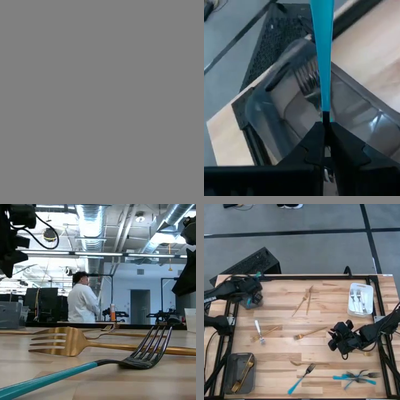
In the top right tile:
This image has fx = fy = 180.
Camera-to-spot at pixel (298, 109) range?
Somewhere near 0.318 meters.

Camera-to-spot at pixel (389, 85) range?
Somewhere near 0.252 meters.

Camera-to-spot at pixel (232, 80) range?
Somewhere near 1.890 meters.

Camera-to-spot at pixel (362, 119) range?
Somewhere near 0.259 meters.

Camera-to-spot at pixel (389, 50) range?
Somewhere near 0.261 meters.

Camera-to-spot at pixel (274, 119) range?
Somewhere near 0.323 meters.

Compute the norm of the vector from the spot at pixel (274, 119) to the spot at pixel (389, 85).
roughly 0.200 meters

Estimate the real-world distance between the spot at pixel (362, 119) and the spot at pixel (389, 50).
About 0.112 meters apart.

